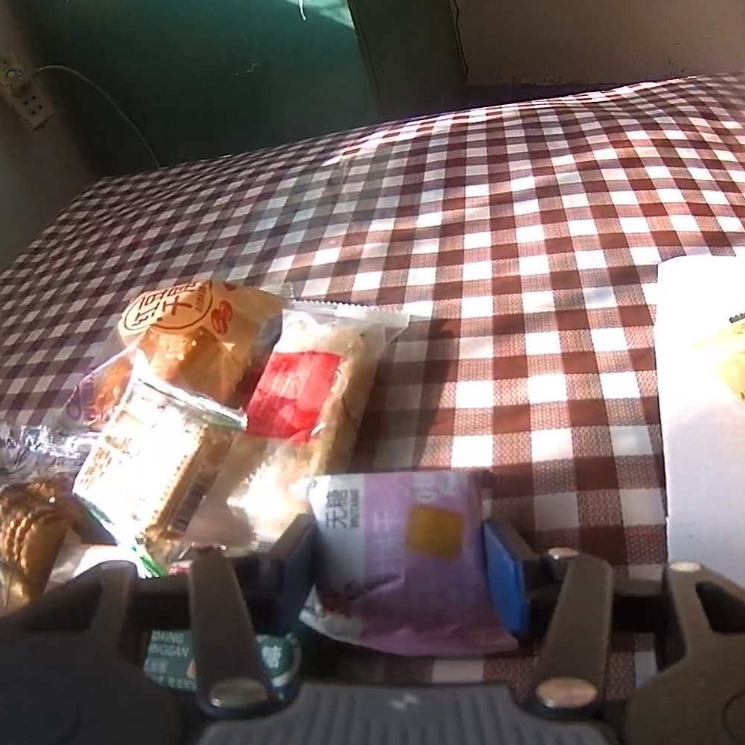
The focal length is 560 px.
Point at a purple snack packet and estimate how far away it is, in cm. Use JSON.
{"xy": [399, 584], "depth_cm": 12.4}
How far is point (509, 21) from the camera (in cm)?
122.6
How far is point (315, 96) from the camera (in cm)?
74.2
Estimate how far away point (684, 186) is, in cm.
29.7
